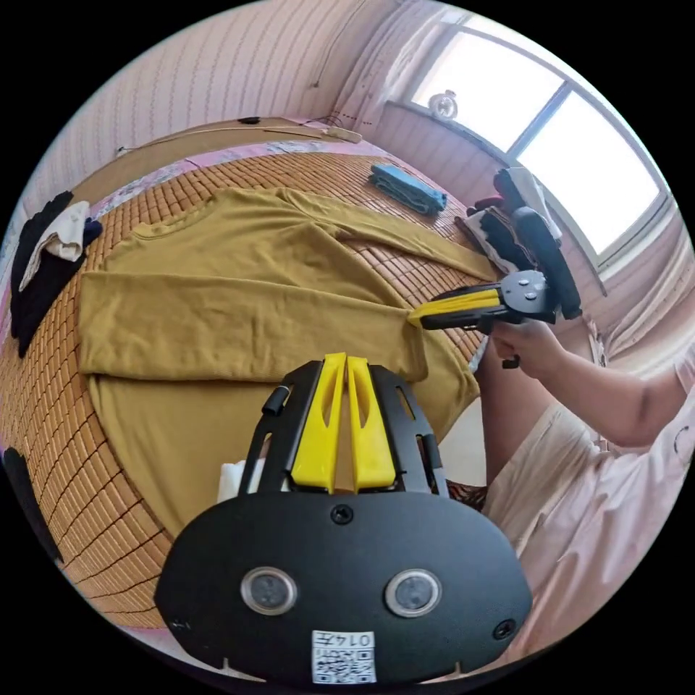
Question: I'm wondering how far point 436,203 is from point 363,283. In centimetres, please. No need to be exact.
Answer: 49

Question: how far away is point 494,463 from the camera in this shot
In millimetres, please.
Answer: 302

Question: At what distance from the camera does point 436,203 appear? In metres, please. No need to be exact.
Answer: 0.50

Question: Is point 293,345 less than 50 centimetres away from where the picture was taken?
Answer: Yes.

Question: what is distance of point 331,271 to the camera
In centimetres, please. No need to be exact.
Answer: 30

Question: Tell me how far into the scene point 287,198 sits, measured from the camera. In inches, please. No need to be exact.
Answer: 14

